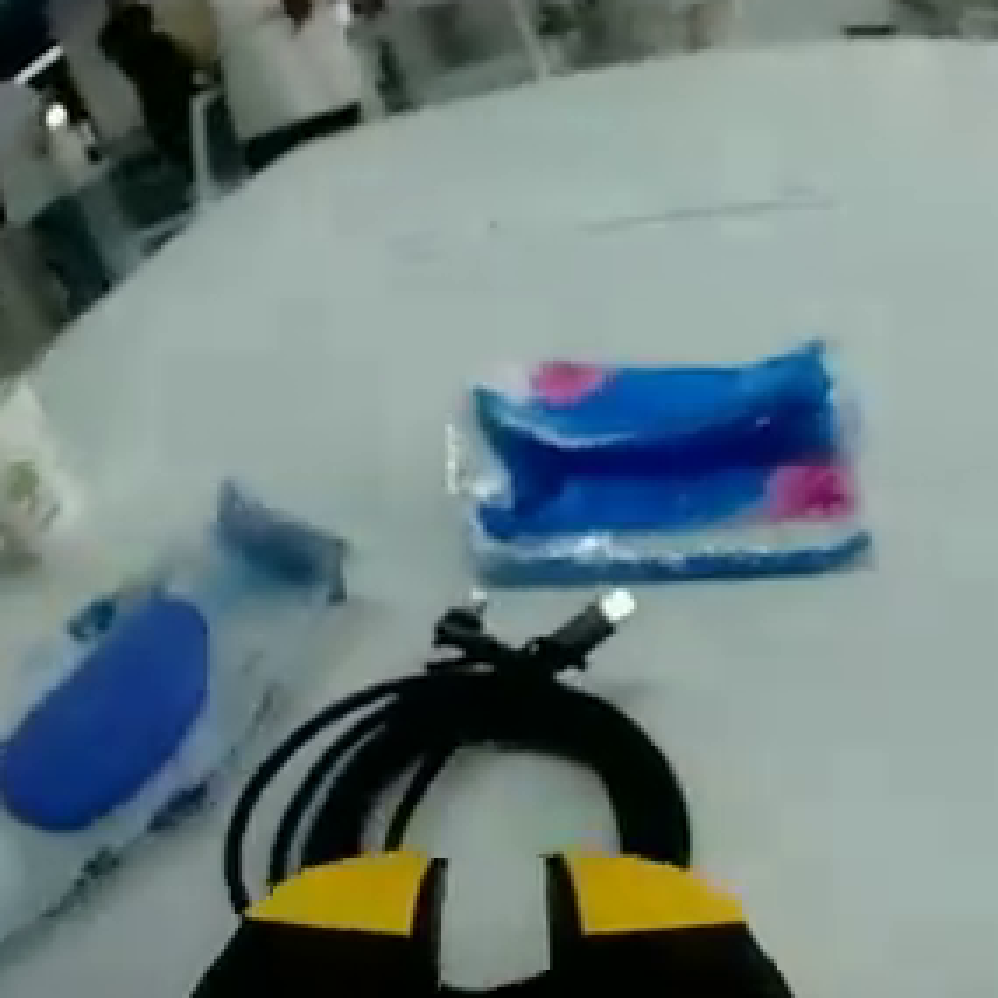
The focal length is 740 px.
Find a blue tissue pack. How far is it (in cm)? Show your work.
Location: (593, 474)
Edge pixels: (453, 482), (848, 456)
Size in the image = sqrt((848 - 453)**2 + (482 - 456)**2) = 396 px
True size ~ 13.2 cm
Distance = focal length * true size / size in the image = 740 * 13.2 / 396 = 24.7 cm
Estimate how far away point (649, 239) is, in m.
0.404
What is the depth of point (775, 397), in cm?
22.0
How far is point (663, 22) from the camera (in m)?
2.170
